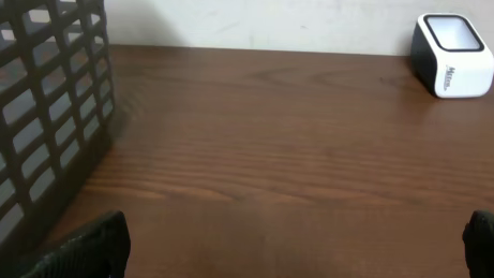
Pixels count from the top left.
[request] Is the basket located at (30, 82) less than 50 centimeters from the gripper's fingertips?
[reply] yes
